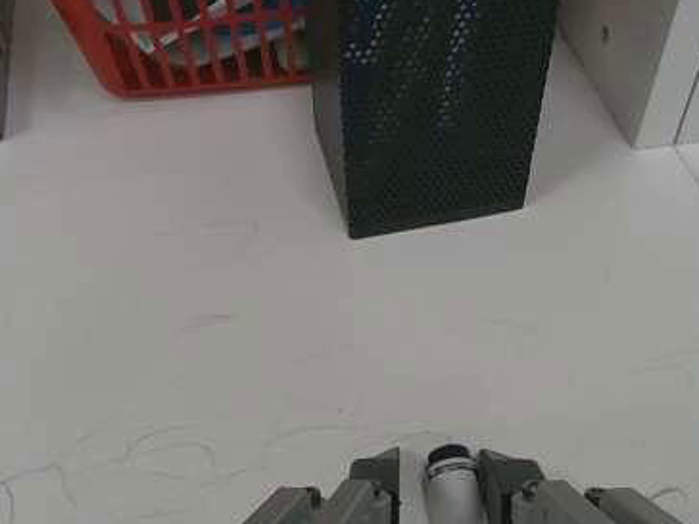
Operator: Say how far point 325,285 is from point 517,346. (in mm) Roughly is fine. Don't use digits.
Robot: seventy-three millimetres
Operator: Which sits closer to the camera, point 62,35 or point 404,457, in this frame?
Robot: point 404,457
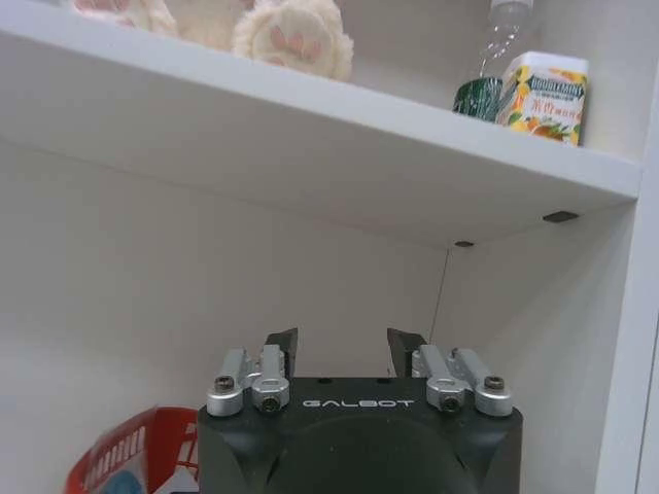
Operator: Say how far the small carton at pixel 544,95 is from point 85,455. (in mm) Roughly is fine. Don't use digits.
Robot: three hundred sixty-four millimetres
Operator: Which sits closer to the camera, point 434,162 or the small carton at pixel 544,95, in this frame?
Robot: point 434,162
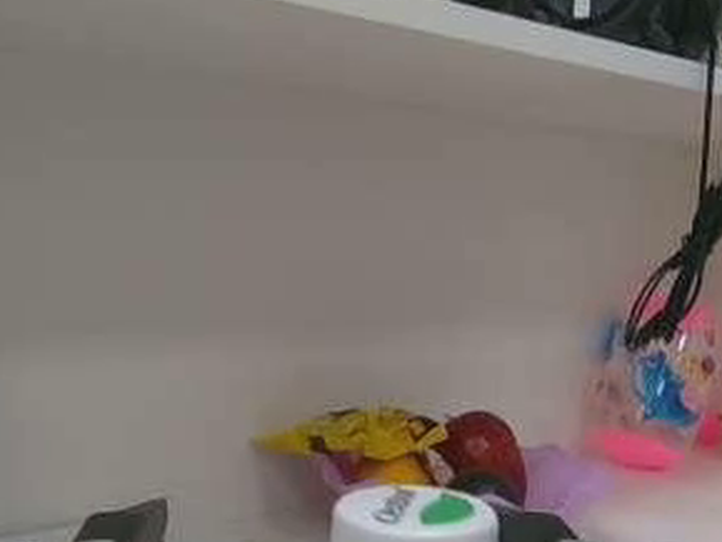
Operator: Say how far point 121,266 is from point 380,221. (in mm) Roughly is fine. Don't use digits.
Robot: two hundred thirty-seven millimetres
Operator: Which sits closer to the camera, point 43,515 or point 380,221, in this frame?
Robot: point 43,515
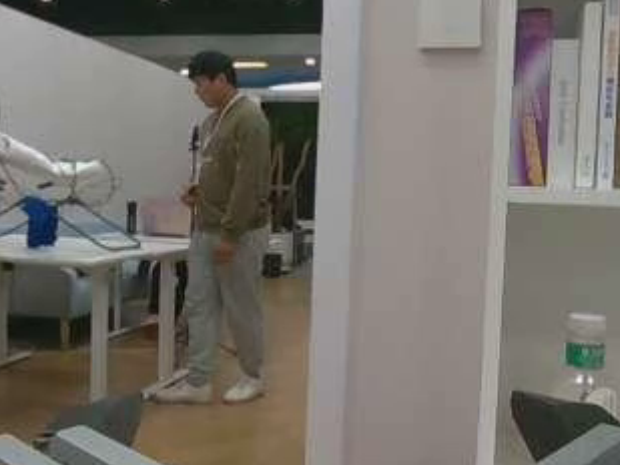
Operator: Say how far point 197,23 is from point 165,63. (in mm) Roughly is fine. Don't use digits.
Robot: four hundred forty-five millimetres
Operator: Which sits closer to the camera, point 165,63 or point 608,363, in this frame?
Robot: point 608,363
